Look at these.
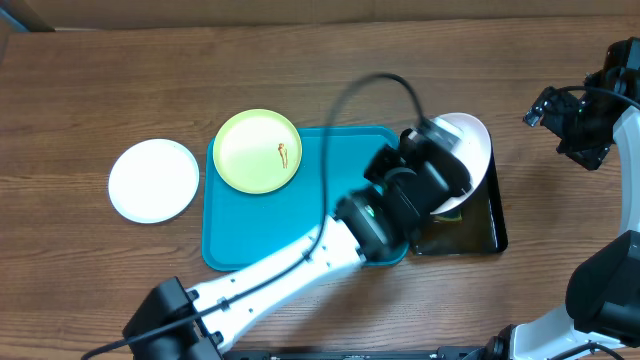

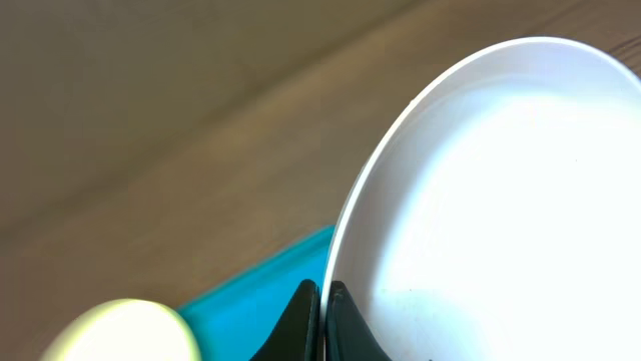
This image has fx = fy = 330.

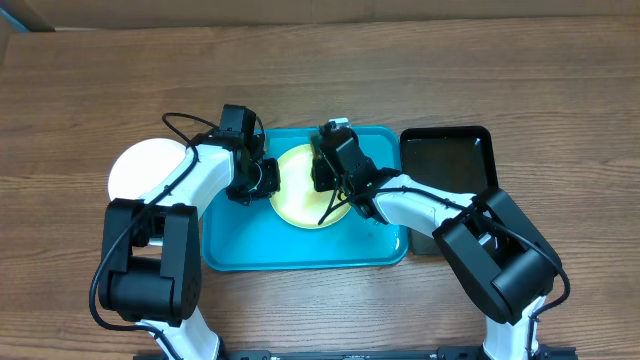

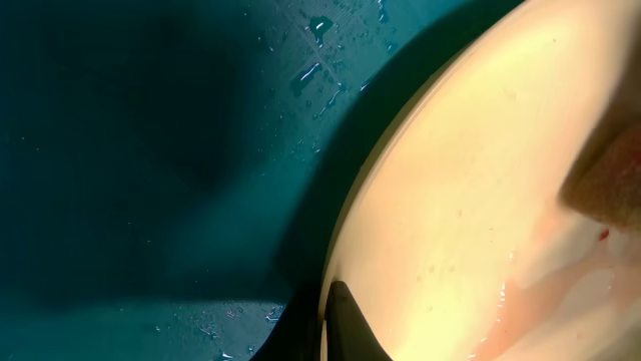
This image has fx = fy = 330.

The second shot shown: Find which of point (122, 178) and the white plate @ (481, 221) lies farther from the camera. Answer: Point (122, 178).
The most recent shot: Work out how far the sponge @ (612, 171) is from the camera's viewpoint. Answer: About 11.1 cm.
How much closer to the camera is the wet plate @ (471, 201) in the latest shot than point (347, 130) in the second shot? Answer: 32.3 cm.
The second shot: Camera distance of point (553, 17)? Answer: About 41.3 cm.
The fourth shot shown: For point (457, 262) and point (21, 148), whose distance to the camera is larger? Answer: Point (457, 262).
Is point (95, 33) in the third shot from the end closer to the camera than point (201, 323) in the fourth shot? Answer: No.
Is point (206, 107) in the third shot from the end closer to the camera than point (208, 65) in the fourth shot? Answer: No.
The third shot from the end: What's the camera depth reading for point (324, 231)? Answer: About 35.2 cm.
